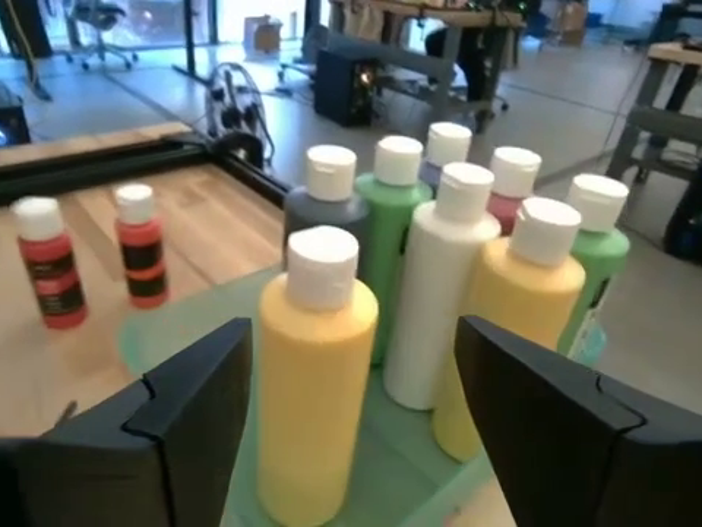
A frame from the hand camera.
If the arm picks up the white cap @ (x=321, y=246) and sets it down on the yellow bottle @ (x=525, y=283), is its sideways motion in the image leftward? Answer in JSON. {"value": "no"}
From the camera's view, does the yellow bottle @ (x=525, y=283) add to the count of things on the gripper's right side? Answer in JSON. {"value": "yes"}
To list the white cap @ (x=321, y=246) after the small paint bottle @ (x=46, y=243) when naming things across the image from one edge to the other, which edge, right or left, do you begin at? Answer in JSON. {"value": "left"}
